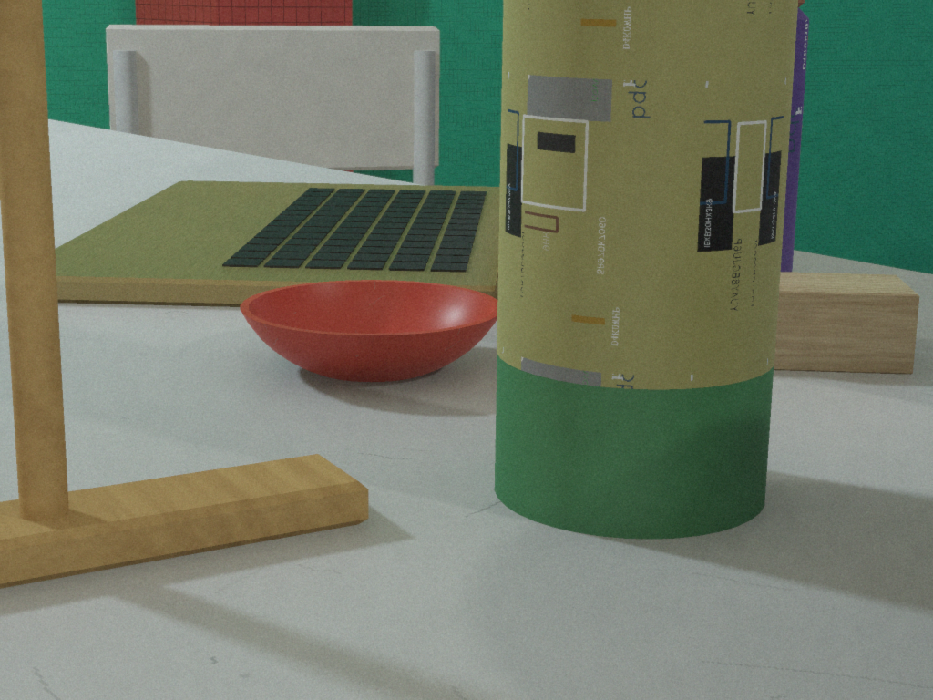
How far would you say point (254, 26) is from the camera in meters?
1.852

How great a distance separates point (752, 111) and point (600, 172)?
0.132ft

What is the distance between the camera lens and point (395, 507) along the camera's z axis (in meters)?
0.402

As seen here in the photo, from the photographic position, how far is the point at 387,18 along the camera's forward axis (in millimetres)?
3657

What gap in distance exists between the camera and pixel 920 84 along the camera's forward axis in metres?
4.117

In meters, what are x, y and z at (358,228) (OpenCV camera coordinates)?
(-0.057, -0.064, 0.777)

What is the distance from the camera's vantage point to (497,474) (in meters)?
0.409

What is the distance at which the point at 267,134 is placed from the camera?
1.884m

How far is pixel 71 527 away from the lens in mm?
351

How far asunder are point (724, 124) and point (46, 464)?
0.597ft

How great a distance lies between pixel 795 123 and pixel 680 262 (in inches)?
12.11

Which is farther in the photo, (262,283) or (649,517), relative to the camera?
(262,283)

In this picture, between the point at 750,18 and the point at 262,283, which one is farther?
the point at 262,283

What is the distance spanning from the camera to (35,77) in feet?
1.086

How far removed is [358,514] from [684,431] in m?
0.087

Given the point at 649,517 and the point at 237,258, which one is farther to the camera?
the point at 237,258

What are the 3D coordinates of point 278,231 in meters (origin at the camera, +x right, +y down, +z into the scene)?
(-0.097, -0.062, 0.765)
